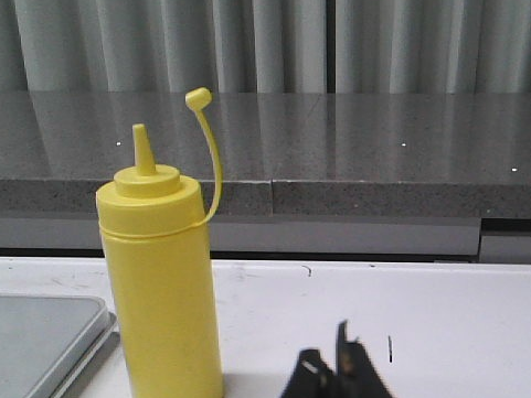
- left or right of the jaws: the scale at (35, 343)
- The scale at (35, 343)? left.
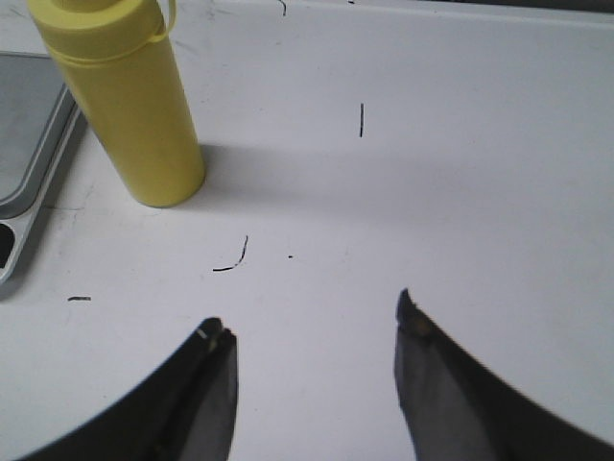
- left or right of the jaws: the bottle
- The bottle? left.
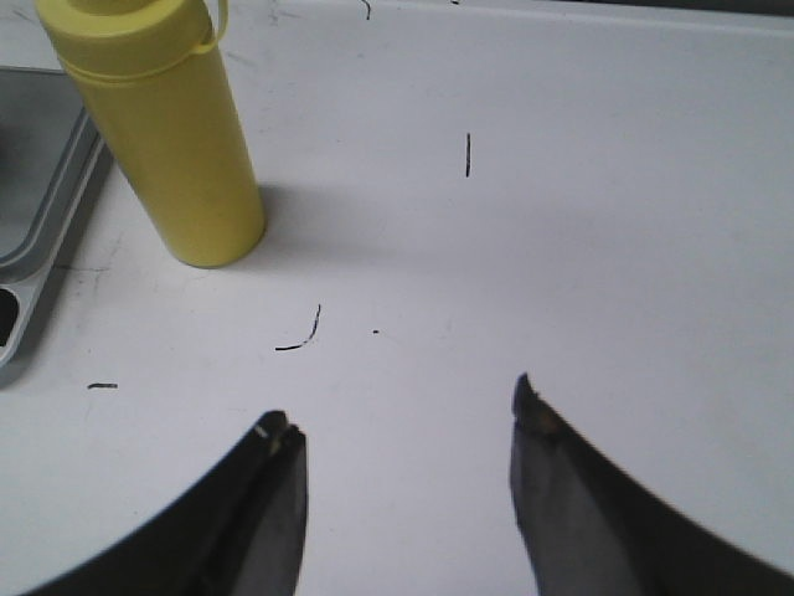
- left or right of the jaws: the bottle
- The bottle? left.
